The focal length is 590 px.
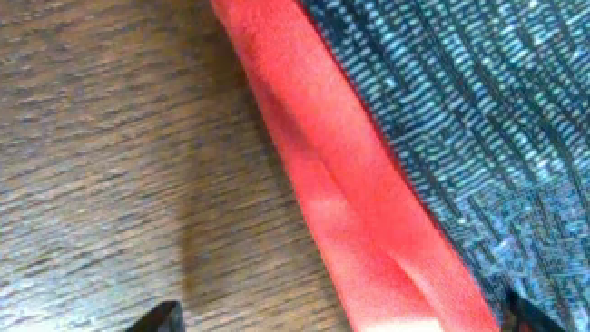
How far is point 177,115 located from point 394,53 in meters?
0.037

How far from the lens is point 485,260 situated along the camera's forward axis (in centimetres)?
8.3

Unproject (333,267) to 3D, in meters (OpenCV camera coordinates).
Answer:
(0.006, 0.016, 0.097)

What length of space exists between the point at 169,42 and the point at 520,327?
0.216 ft

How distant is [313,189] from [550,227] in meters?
0.035

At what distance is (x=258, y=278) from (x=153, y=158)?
2.8cm

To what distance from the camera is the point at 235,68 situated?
0.297ft

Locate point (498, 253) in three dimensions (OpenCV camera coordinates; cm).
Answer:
(2.9, 1.2, 8.3)

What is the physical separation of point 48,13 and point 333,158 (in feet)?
0.149

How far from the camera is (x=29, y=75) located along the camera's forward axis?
3.50 inches

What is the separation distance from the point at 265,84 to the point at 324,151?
12 mm

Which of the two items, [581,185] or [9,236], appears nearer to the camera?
[581,185]

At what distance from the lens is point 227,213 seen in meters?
0.101

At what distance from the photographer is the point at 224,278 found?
106mm

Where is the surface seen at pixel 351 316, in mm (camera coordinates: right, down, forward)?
(10, 25, 101)

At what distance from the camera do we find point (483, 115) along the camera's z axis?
76 millimetres

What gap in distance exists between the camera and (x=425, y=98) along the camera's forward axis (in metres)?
0.075

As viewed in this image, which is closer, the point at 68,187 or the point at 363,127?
the point at 363,127

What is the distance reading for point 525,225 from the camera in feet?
0.266

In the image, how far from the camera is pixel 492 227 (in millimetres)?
81

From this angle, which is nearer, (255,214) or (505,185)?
(505,185)
